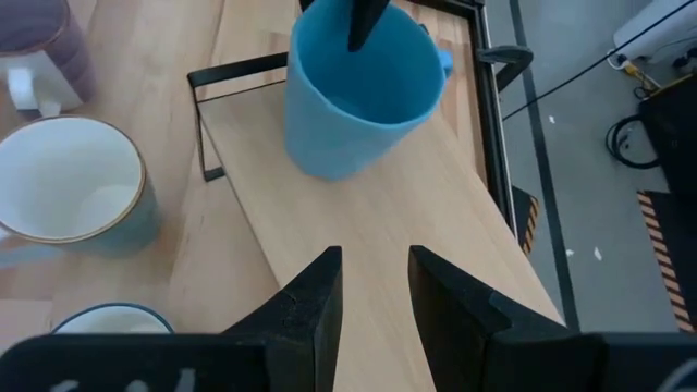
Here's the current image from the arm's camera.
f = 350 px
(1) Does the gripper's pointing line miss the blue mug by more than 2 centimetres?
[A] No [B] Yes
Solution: B
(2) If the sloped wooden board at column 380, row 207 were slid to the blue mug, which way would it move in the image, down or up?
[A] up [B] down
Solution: A
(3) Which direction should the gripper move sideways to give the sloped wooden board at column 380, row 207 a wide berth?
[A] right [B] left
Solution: B
